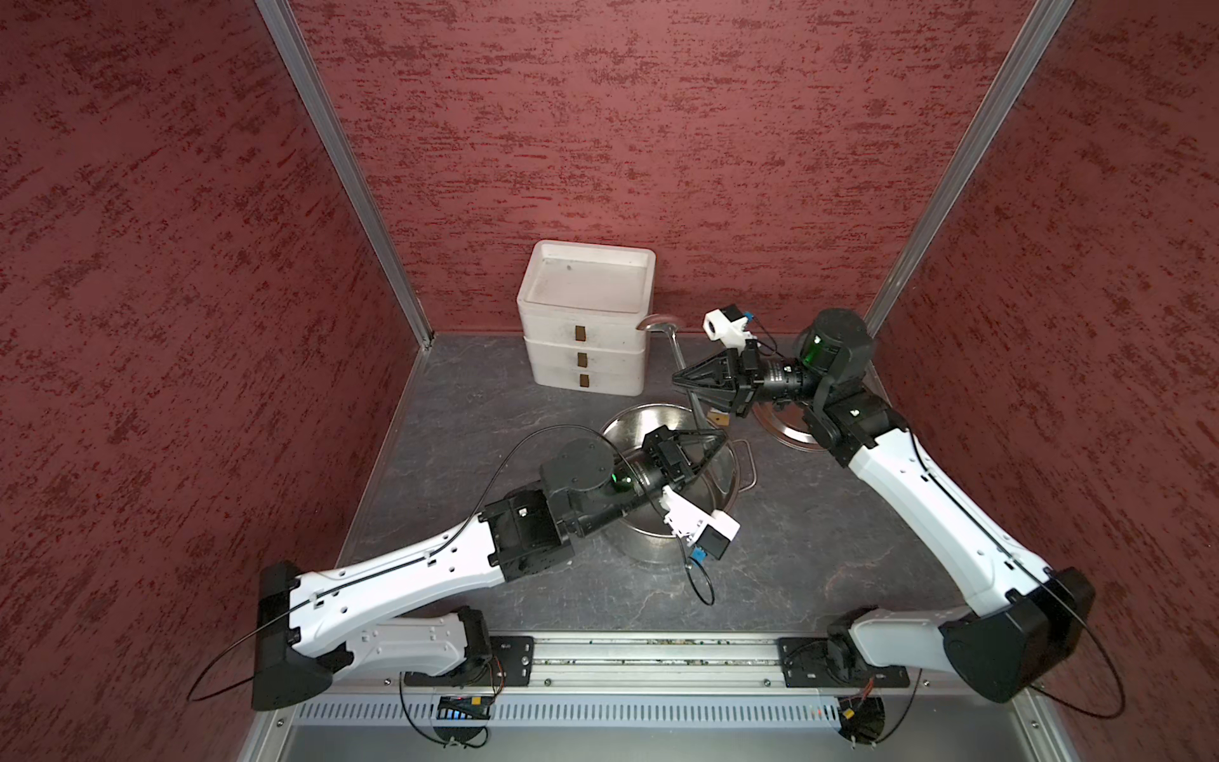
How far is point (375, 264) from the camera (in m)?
1.04
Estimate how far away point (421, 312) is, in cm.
120.1
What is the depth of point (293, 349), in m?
0.78
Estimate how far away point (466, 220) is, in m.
1.01
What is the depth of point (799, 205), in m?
0.98
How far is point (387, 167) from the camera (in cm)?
92.4
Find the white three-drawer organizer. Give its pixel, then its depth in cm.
(583, 308), 93.6 cm
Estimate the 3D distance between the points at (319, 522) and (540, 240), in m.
0.71
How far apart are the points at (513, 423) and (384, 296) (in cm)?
42.8
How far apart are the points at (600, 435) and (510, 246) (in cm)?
70.8
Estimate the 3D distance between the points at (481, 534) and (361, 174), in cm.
83.0
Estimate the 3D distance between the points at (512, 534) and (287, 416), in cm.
54.4
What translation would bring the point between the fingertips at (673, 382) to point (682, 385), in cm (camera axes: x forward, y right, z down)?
-1.3, 1.0, 0.4
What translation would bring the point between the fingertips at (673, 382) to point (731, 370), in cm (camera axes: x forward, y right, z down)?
-2.0, 6.9, -1.5
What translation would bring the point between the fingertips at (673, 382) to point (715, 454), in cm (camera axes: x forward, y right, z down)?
-5.2, 4.3, 8.3
